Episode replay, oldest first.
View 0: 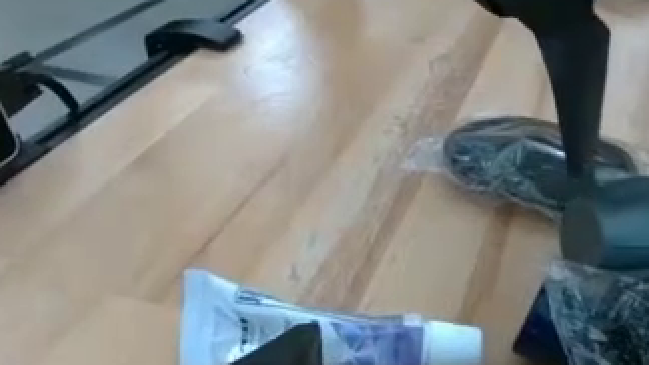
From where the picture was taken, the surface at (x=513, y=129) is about 312 millimetres away.
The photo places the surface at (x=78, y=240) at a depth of 281 millimetres.
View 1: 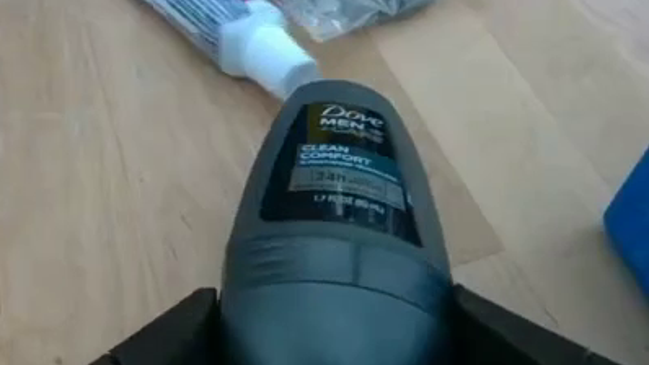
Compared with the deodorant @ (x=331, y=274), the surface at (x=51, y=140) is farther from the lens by 55 millimetres.
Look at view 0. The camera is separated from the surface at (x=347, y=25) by 466 millimetres.
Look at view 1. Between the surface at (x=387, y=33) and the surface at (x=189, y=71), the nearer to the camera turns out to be the surface at (x=189, y=71).
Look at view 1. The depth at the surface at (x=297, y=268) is 87 millimetres.
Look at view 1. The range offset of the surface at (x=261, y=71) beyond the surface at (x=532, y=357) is 85 millimetres.
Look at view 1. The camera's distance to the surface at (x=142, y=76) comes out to 162 millimetres.
